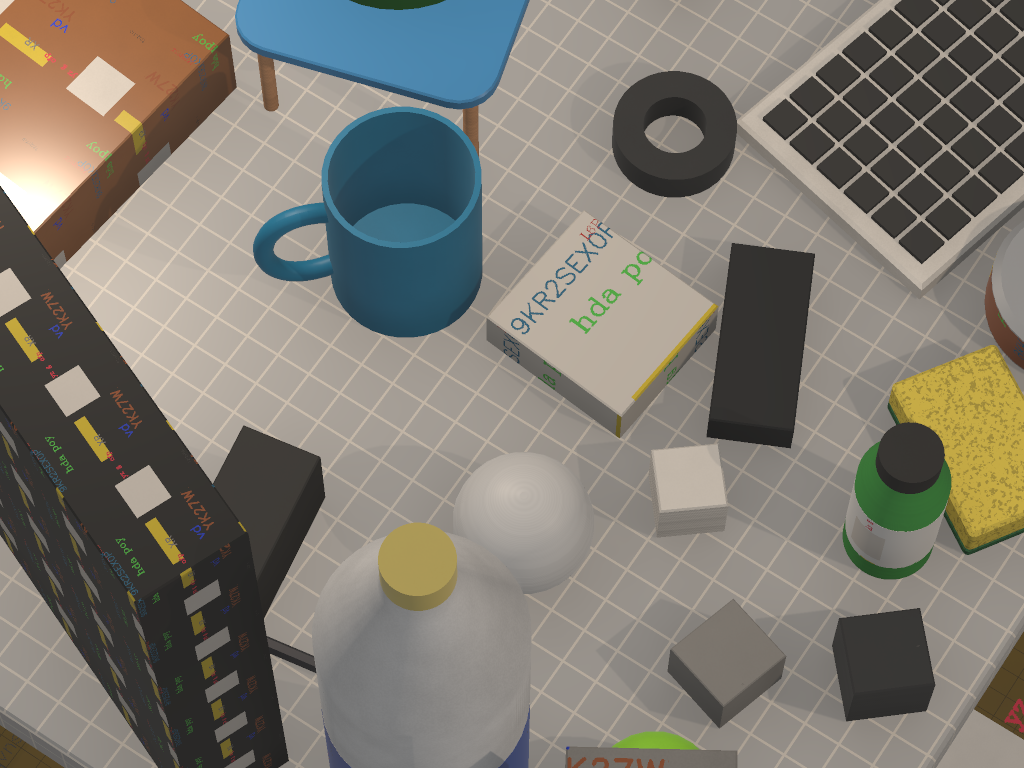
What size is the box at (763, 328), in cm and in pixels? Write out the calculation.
Physical span ~ 10.0 cm
Endpoints: (749, 442), (774, 248)
Span in pixels = sqrt((774 - 749)**2 + (442 - 248)**2) = 196 px
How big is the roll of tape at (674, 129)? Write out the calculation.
Physical span ~ 6.6 cm
Endpoints: (674, 71), (674, 197)
Span in pixels = 197 - 71 = 126 px
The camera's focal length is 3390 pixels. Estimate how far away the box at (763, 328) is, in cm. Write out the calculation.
Depth = focal length * physical span / span in pixels = 3390 * 10.0 / 196 = 173.0 cm
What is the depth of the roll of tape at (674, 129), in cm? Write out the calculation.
Depth = focal length * physical span / span in pixels = 3390 * 6.6 / 126 = 177.6 cm
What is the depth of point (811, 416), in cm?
165.0
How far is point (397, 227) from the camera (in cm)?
168.8
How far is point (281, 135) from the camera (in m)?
1.714
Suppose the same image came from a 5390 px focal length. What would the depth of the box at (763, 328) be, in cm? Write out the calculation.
Depth = focal length * physical span / span in pixels = 5390 * 10.0 / 196 = 275.0 cm
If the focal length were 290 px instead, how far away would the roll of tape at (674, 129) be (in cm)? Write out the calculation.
Depth = focal length * physical span / span in pixels = 290 * 6.6 / 126 = 15.2 cm
